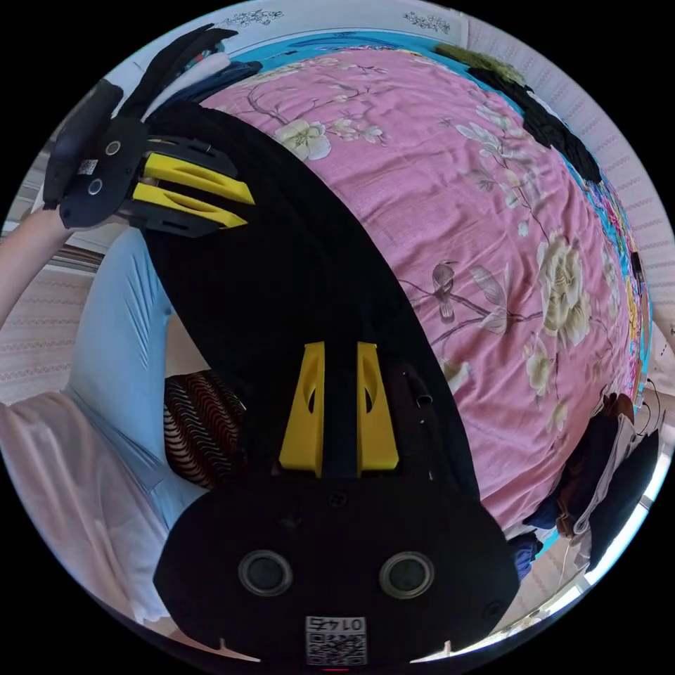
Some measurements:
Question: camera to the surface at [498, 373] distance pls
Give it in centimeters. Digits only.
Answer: 17.2

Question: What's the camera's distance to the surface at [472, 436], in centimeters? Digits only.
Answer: 17.7

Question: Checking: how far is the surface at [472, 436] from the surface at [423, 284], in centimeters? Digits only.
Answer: 17.4

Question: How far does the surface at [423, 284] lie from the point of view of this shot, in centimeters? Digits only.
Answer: 17.4

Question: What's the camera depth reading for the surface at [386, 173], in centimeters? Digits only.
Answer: 16.5

